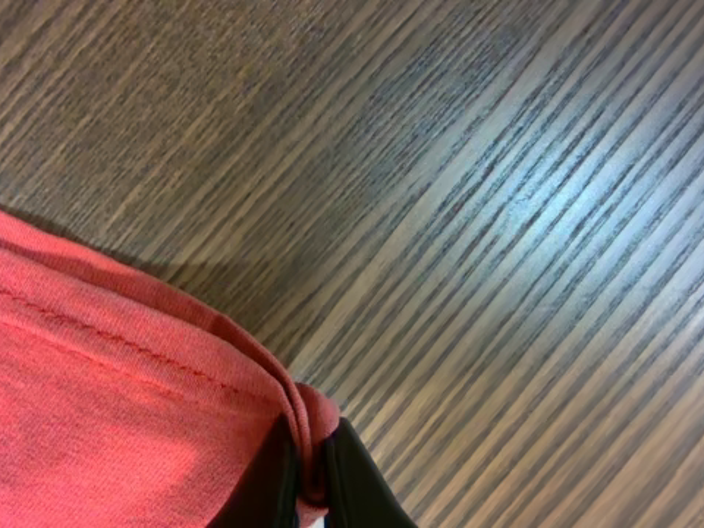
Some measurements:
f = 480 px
Along the camera's viewing axis, the spot at x=405, y=233 is 115 mm out.
Between the spot at x=373, y=345 and the spot at x=147, y=329, the one lying at greater depth is the spot at x=373, y=345.
Measured in 3D, the distance from the spot at x=373, y=345 to the spot at x=147, y=329 is 53 mm.
The spot at x=363, y=387 sits 121 mm from the camera.
The spot at x=421, y=467 sits 130 mm from the camera.
